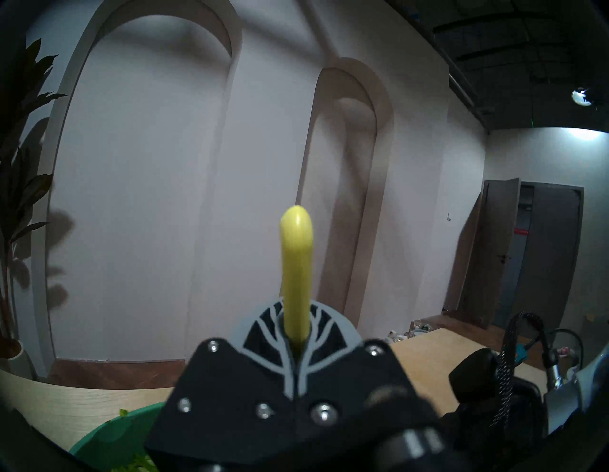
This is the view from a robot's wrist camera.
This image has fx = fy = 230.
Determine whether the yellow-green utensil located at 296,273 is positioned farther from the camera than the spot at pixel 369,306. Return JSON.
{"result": false}
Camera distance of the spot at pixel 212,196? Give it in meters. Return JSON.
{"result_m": 1.16}
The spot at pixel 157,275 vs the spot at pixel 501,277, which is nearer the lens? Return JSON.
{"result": "spot at pixel 157,275"}
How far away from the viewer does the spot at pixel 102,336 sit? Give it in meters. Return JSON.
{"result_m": 1.10}
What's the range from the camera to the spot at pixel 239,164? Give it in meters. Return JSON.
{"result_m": 1.20}
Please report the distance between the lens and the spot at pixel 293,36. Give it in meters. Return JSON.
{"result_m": 1.24}
